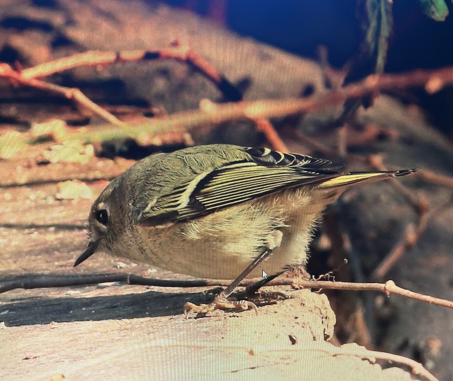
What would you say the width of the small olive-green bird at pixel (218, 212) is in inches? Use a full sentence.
The small olive-green bird at pixel (218, 212) has a width of 1.7 in.
